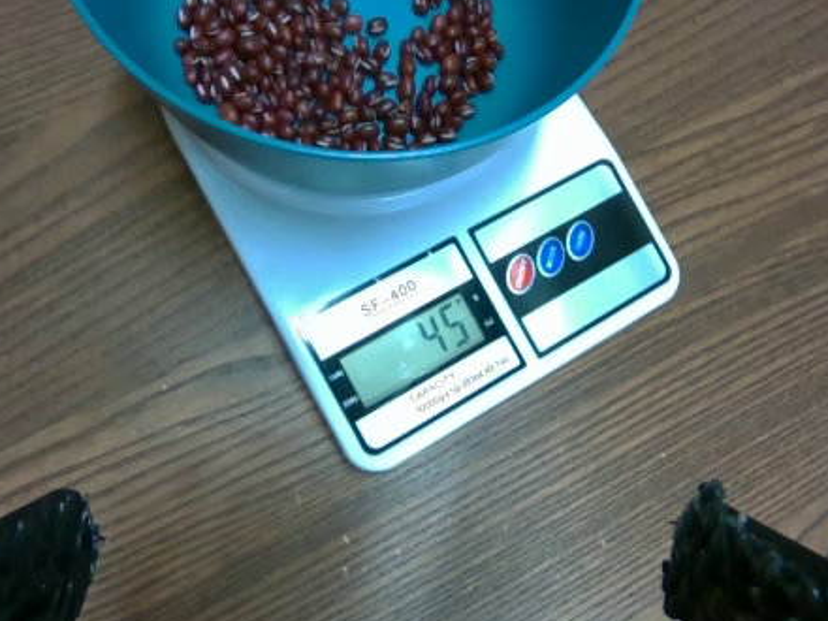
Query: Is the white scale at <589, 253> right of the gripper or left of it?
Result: Right.
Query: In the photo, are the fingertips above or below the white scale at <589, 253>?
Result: Below.
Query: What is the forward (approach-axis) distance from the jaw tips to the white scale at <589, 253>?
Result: Approx. 155 millimeters.
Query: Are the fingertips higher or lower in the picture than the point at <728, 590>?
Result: Higher.
